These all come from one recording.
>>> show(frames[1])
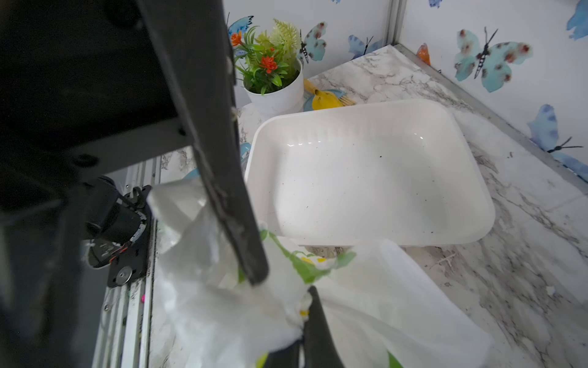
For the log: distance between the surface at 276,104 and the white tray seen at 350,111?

Around 14.6 centimetres

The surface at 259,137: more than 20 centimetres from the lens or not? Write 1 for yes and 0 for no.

1

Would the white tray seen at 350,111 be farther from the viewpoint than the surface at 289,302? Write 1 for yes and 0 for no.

1

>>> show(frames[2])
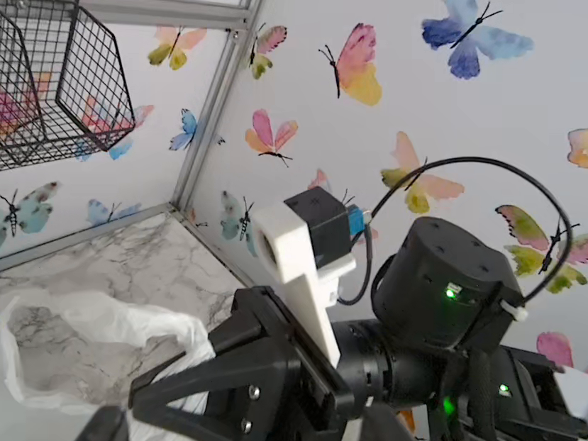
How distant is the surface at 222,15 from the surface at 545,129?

Around 49.8 centimetres

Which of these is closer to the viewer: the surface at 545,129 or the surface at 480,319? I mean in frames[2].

The surface at 480,319

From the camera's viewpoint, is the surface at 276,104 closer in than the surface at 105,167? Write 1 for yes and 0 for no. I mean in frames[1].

0

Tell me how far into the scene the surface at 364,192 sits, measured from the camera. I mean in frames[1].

Around 37.5 centimetres

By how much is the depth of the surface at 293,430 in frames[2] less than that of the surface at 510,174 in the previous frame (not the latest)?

8.0 centimetres

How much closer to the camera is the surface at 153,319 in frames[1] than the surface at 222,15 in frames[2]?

41.5 centimetres

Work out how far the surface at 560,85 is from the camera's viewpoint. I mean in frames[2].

Around 64.2 centimetres

